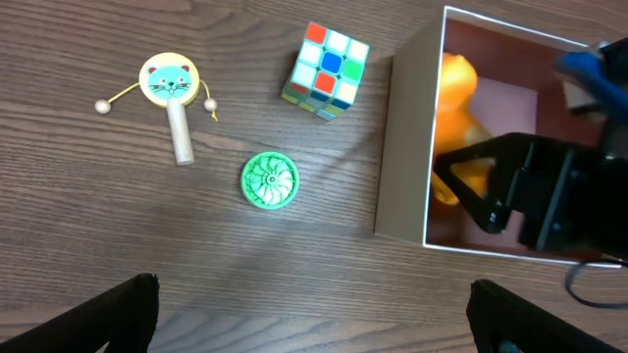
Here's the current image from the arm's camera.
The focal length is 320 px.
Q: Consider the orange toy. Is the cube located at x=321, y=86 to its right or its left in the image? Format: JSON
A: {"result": "left"}
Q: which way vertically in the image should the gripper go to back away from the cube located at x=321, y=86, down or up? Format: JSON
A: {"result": "down"}
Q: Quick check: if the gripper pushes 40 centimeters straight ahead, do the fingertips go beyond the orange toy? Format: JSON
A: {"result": true}
